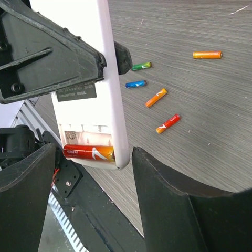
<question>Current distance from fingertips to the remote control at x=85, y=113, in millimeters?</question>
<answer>roughly 34 mm</answer>
